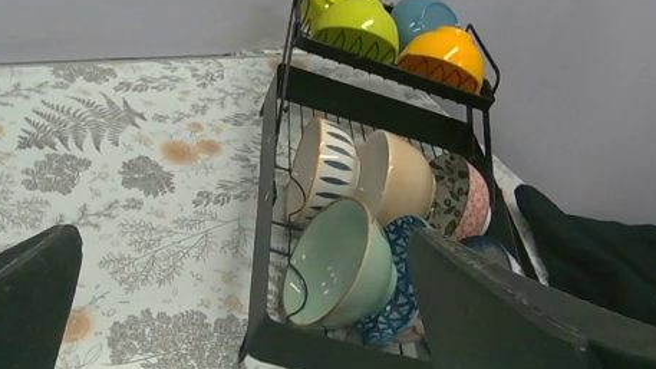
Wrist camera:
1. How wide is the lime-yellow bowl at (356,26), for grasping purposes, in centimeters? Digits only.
6.6
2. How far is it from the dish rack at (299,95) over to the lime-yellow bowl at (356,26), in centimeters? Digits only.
12.5
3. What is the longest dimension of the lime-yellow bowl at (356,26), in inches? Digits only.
3.7
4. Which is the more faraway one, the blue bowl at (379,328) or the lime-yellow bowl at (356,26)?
lime-yellow bowl
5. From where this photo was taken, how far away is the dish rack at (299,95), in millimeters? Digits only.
744
